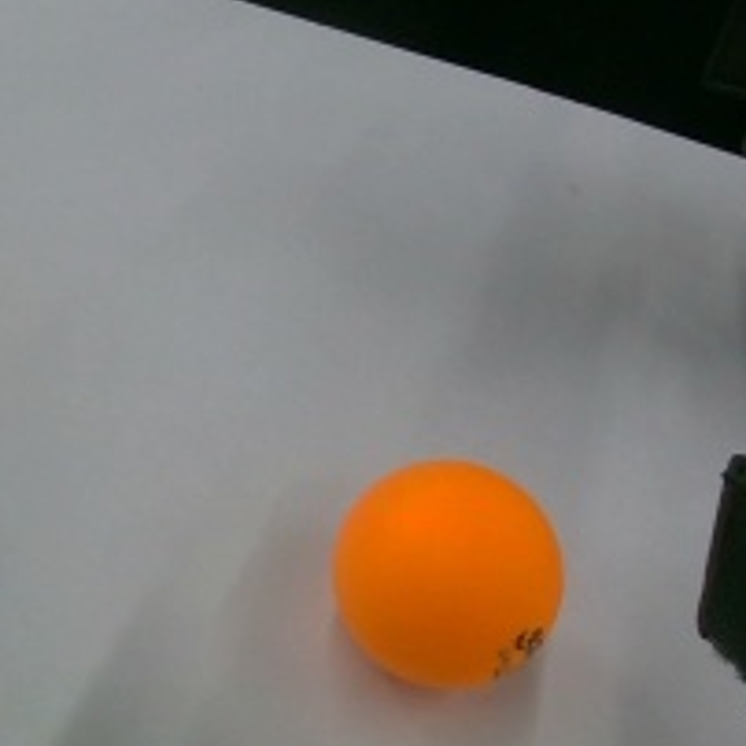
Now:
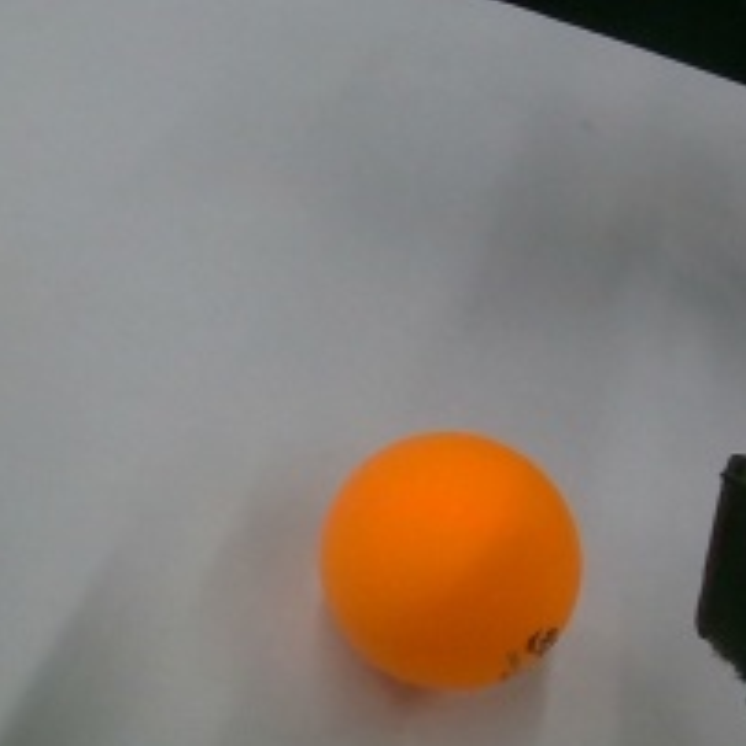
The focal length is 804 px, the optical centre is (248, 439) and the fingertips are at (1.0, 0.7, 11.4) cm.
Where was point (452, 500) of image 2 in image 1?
[448, 515]
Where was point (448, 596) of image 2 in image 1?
[445, 598]
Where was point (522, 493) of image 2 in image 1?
[513, 510]
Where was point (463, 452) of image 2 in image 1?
[460, 474]
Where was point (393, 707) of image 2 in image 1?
[399, 706]
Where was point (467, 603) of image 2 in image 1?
[462, 604]
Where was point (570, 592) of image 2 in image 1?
[555, 597]
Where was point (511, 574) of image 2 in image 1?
[502, 579]
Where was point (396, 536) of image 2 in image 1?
[399, 547]
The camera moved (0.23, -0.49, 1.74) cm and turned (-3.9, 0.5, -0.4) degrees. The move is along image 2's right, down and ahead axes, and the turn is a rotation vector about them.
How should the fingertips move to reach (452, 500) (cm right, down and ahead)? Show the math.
Same point in image 1: (448, 515)
Lens distortion: small
Corrected for the turn = (448, 515) rotated by (3.9, -0.5, 0.4) degrees = (439, 461)
Parallax in y = 461 - 500 = -39 px
Pixels from centre = 461 - 439 = 22 px
Depth = (focal length · move down - pixels from centre · move ahead) / parallax = (804 · (-0.49) - 22 · 1.74) / (-39) = (-393.96 - 38.28) / (-39) = -432.24 / (-39) = 11.1 cm
Right of the camera = (x - centre x) · depth / focal length = (452 - 248) · 11.1 / 804 = 2.8 cm
Down from the camera = (y - centre y) · depth / focal length = (500 - 439) · 11.1 / 804 = 0.8 cm
From the fingertips = (right, down, depth) - fingertips = (2.8, 0.8, 11.1) - (1.0, 0.7, 11.4) = (1.8, 0.1, -0.3) cm
Between the fingers? yes
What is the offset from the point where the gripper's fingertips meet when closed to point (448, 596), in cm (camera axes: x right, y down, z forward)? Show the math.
Same point in image 1: (445, 598)
Lens distortion: small
Corrected for the turn = (445, 598) rotated by (3.9, -0.5, 0.4) degrees = (435, 543)
Parallax in y = 543 - 596 = -53 px
Pixels from centre = 543 - 439 = 104 px
Depth = (focal length · move down - pixels from centre · move ahead) / parallax = (804 · (-0.49) - 104 · 1.74) / (-53) = (-393.96 - 180.96) / (-53) = -574.92 / (-53) = 10.8 cm
Right of the camera = (x - centre x) · depth / focal length = (448 - 248) · 10.8 / 804 = 2.7 cm
Down from the camera = (y - centre y) · depth / focal length = (596 - 439) · 10.8 / 804 = 2.1 cm
From the fingertips = (right, down, depth) - fingertips = (2.7, 2.1, 10.8) - (1.0, 0.7, 11.4) = (1.7, 1.4, -0.6) cm
Between the fingers? maybe
